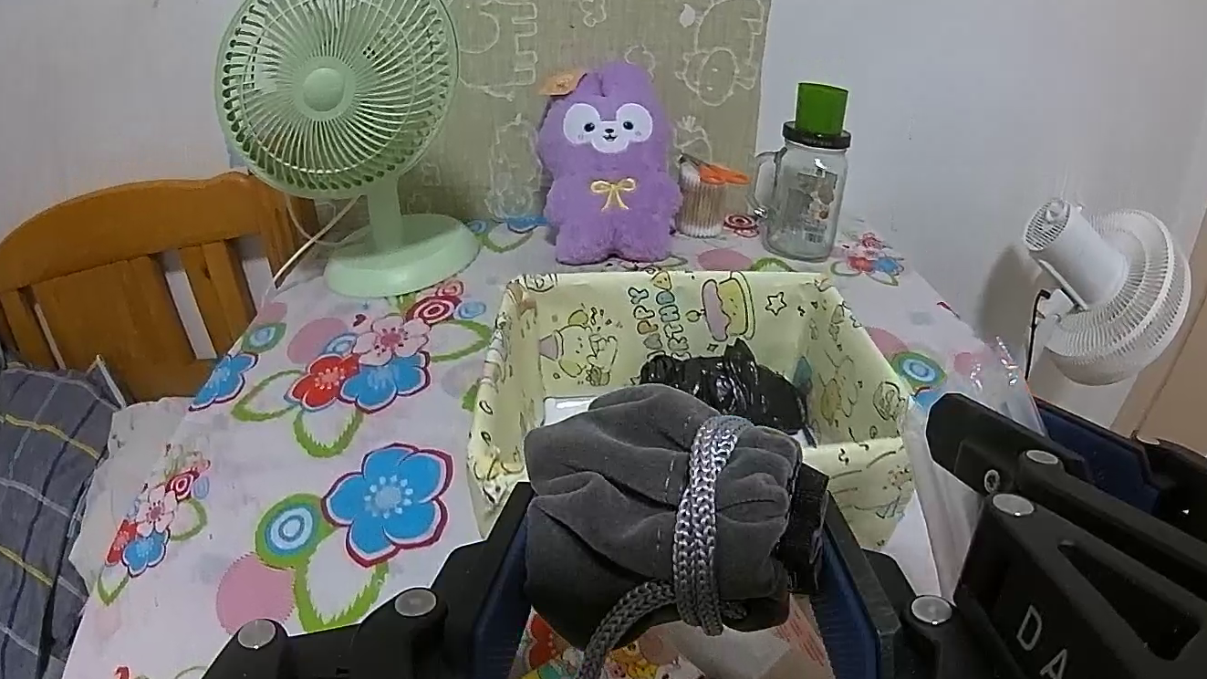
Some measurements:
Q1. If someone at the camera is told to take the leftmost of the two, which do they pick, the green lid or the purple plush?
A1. the purple plush

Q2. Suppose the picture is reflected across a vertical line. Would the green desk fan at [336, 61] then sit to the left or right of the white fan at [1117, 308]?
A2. right

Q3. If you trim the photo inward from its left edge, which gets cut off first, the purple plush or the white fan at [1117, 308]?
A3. the purple plush

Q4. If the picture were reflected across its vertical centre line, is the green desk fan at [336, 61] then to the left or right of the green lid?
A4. right

